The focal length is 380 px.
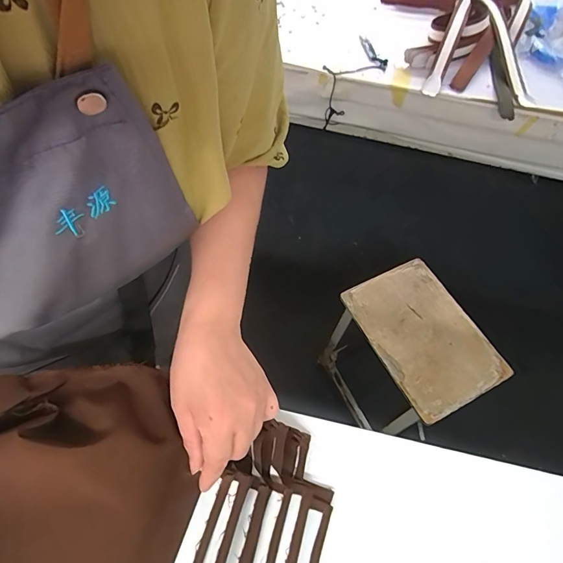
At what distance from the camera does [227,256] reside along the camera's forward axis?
0.338 metres

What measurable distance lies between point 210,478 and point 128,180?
24.6 cm

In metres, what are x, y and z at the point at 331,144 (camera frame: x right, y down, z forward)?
(0.229, -0.634, 1.753)

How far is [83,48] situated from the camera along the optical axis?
0.181 metres

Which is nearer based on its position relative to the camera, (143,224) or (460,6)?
(143,224)

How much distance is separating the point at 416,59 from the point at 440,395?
2.458ft

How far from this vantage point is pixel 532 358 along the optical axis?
1.711 m

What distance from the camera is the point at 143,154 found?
230mm

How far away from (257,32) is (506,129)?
83.8 cm

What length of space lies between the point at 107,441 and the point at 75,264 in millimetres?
140

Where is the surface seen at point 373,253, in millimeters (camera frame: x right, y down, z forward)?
(418, -125, 1716)

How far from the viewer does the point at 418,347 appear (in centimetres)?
88.6

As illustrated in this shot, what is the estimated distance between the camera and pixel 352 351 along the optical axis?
1294mm

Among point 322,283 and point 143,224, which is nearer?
point 143,224

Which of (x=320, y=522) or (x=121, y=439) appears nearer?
(x=121, y=439)

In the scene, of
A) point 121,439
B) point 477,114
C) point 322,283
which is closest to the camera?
point 121,439

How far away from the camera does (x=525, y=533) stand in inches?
13.93

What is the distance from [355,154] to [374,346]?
1.141 metres

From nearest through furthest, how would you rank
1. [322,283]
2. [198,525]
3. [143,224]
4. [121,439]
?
1. [143,224]
2. [121,439]
3. [198,525]
4. [322,283]

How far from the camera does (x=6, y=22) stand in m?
0.163

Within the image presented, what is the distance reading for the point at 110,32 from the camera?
0.185 meters

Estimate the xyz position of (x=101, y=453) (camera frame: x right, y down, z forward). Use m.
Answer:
(-0.134, 0.128, 0.283)

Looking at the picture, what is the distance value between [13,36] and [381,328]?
0.842m
